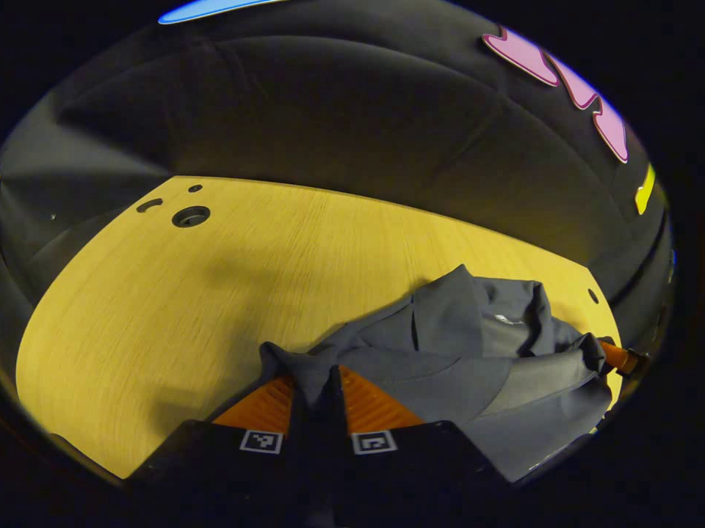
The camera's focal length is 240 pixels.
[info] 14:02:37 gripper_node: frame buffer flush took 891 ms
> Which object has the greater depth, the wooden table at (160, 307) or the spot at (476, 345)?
Farther: the spot at (476, 345)
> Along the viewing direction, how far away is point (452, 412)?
Looks like 133 millimeters.
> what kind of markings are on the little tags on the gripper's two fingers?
they have black and white square marker patterns on them.
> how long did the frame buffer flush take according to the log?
891 ms
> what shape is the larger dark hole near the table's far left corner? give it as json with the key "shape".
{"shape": "round"}
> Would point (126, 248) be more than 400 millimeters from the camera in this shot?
no
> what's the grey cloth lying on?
the grey cloth is lying on a light wooden tabletop.
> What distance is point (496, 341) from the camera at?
The depth is 199 millimeters.
